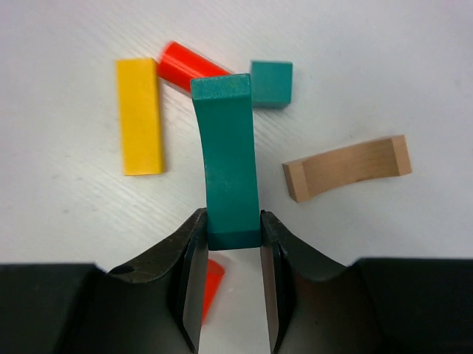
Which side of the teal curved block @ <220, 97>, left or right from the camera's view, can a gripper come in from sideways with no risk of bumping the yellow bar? right
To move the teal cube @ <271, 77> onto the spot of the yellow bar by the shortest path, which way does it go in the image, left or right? left
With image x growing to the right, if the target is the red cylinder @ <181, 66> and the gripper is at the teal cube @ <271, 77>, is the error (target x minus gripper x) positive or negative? negative
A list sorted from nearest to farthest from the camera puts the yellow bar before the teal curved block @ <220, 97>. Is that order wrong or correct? wrong
